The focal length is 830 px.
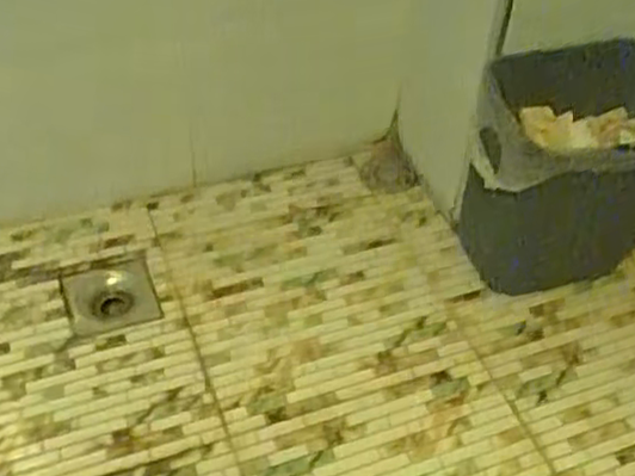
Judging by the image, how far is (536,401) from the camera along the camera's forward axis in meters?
0.913

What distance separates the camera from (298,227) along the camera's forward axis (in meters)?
1.103

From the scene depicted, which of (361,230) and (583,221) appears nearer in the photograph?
(583,221)

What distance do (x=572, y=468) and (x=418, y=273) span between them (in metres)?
0.300

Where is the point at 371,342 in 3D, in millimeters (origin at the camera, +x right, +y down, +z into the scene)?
(63, 122, 963)

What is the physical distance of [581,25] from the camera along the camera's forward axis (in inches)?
39.70

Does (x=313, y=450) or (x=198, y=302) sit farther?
(x=198, y=302)

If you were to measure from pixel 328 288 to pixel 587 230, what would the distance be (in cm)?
32.2

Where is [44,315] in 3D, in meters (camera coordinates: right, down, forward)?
(-0.320, 0.091, 0.981)

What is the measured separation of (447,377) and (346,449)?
15.0 cm

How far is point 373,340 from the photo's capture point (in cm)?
96.5

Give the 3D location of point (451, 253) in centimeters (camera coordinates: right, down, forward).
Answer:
(17.3, 2.0, 106.2)

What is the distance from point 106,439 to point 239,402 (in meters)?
0.141

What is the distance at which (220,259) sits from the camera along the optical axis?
105.2 cm

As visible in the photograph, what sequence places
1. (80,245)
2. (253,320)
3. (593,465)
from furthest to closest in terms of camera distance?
1. (80,245)
2. (253,320)
3. (593,465)

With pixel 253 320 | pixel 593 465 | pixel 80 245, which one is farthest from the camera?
pixel 80 245

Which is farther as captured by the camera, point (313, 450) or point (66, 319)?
point (66, 319)

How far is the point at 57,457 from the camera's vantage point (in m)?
0.849

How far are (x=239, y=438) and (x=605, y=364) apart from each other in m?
0.427

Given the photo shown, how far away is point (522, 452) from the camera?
867mm

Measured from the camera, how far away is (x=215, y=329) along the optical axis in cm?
96.6

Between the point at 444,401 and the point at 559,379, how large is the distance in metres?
0.136

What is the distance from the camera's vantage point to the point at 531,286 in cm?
102.8
